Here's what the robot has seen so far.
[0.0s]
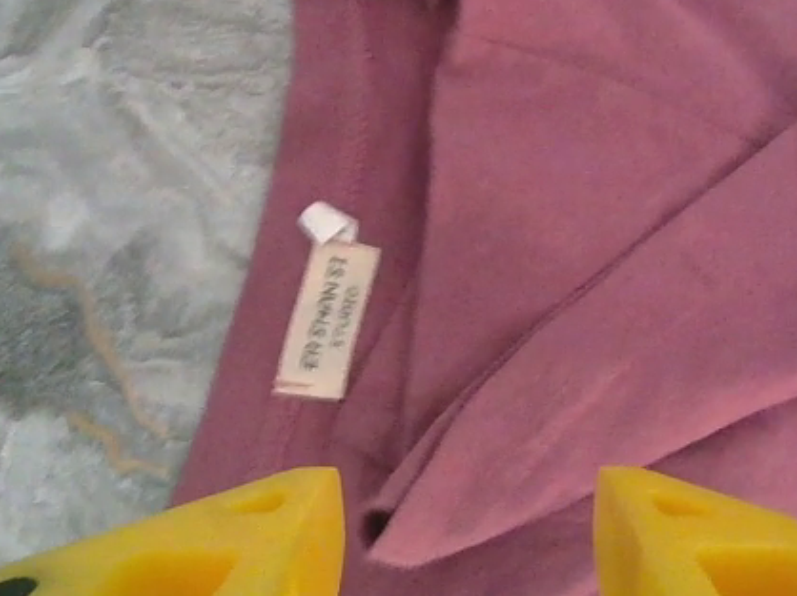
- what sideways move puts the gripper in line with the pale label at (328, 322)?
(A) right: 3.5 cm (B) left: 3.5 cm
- (B) left: 3.5 cm
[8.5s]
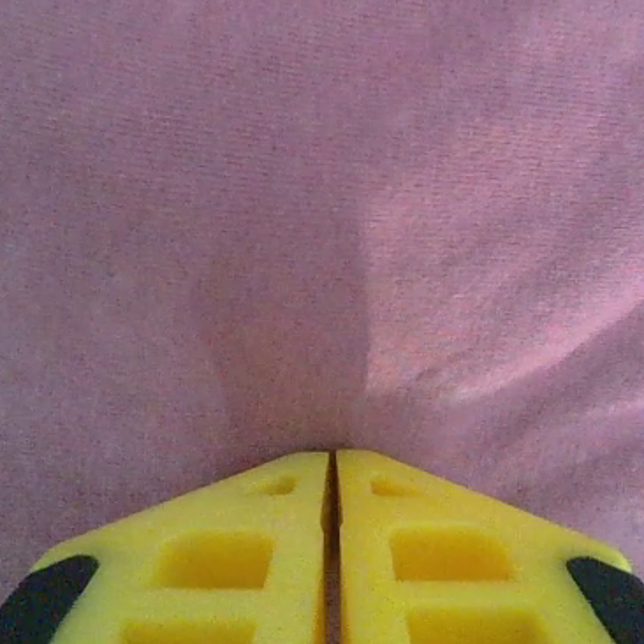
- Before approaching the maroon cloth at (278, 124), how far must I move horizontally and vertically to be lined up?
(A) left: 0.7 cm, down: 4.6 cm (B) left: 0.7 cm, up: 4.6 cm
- (B) left: 0.7 cm, up: 4.6 cm
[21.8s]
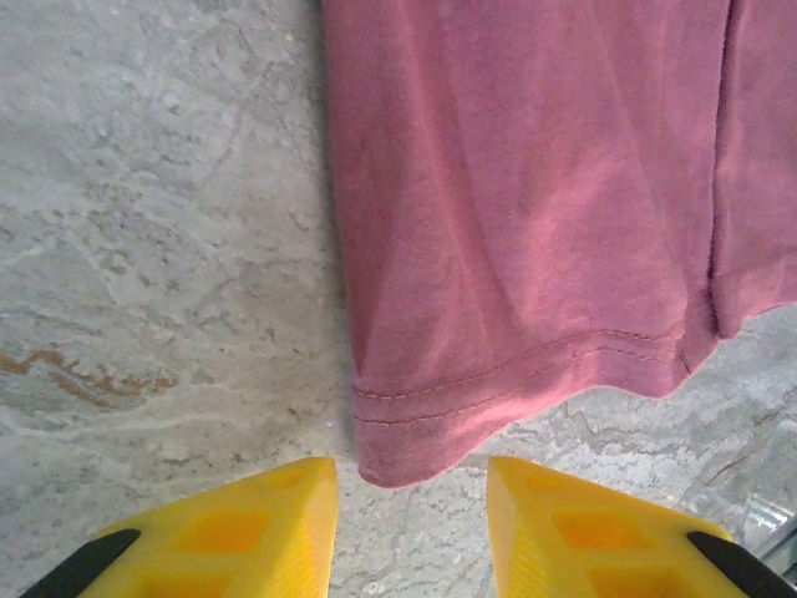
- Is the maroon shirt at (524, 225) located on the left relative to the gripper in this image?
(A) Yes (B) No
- (B) No
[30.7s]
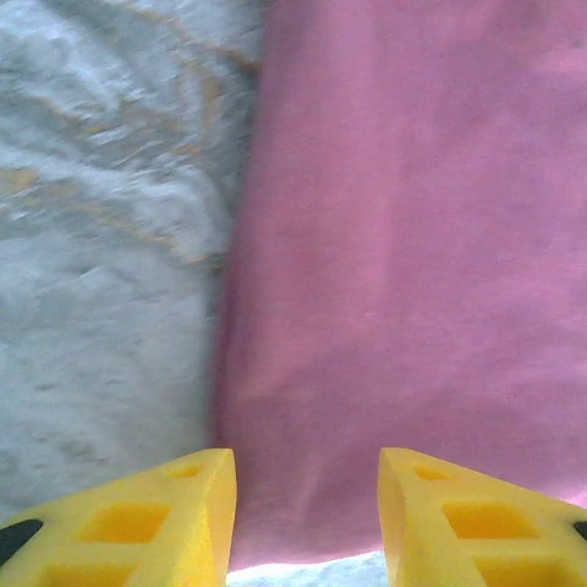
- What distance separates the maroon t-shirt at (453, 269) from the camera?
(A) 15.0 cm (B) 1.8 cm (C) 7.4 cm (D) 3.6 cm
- (A) 15.0 cm
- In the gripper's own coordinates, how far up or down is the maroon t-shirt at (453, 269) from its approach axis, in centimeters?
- Up: 1.4 cm.
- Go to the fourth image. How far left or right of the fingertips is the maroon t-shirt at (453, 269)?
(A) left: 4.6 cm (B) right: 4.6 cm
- (B) right: 4.6 cm
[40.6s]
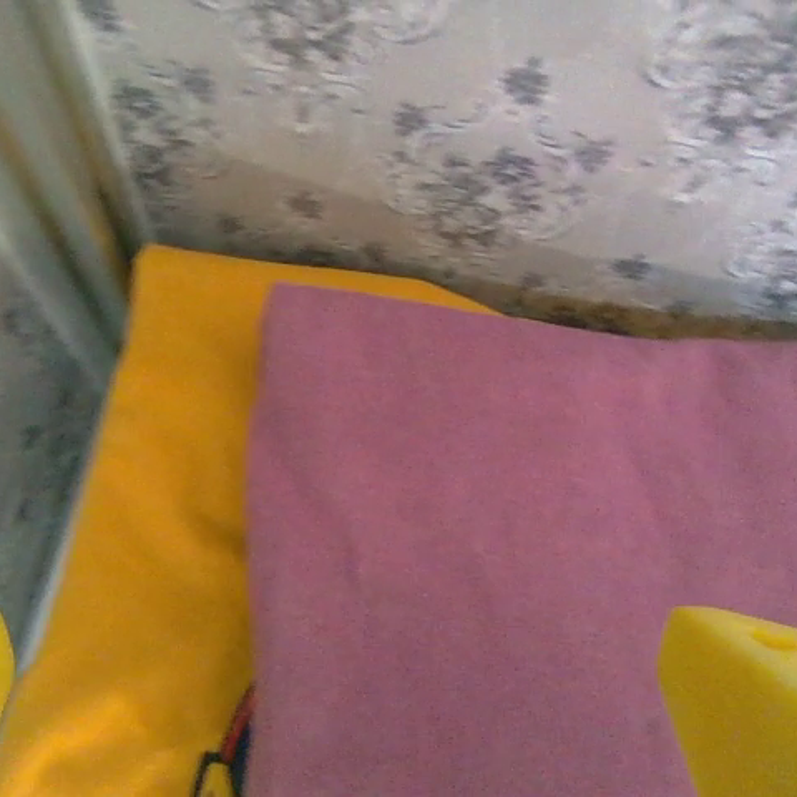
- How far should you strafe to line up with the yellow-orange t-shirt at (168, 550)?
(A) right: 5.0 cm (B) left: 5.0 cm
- (B) left: 5.0 cm
